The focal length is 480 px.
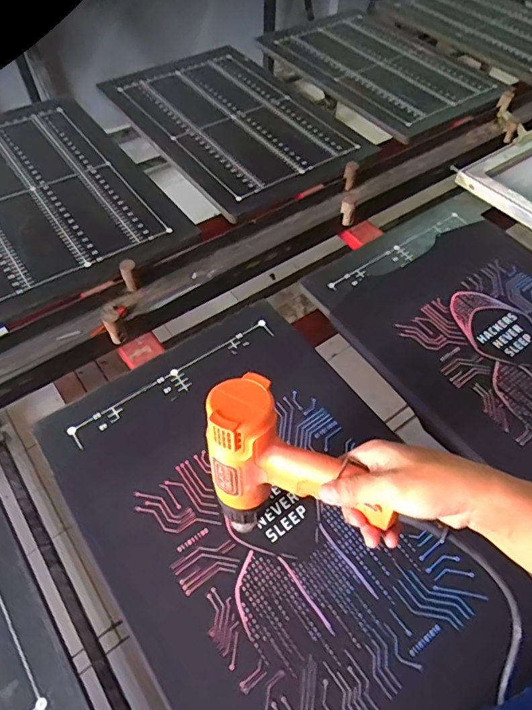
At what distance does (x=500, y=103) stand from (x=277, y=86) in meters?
0.554

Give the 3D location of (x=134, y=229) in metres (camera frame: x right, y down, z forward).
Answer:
(-0.249, -0.236, 0.899)

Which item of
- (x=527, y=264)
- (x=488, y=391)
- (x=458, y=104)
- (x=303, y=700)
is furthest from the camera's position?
(x=458, y=104)

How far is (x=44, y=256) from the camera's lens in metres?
0.837

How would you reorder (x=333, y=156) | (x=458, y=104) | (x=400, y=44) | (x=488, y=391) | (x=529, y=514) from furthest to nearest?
(x=400, y=44) → (x=458, y=104) → (x=333, y=156) → (x=488, y=391) → (x=529, y=514)

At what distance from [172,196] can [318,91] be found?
60.4 centimetres

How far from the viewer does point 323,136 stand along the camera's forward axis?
1.117m

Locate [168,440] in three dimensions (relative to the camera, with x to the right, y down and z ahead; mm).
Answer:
(-133, 117, 649)

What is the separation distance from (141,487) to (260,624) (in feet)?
0.711

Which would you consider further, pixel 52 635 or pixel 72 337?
pixel 72 337

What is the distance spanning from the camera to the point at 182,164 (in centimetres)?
103.0

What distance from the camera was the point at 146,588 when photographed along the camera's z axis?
54.0 centimetres

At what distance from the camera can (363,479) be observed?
38.2cm

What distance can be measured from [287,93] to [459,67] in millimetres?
519

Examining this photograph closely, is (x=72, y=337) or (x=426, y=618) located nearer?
(x=426, y=618)

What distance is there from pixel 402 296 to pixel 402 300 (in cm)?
1.0

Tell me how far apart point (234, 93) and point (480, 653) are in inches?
49.33

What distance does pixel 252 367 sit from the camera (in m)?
0.712

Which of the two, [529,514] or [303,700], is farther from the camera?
[303,700]

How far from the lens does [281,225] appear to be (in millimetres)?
884

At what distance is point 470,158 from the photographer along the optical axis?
1.060 m

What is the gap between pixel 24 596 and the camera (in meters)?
0.539

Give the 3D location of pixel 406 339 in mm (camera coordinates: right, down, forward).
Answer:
(228, -24, 771)
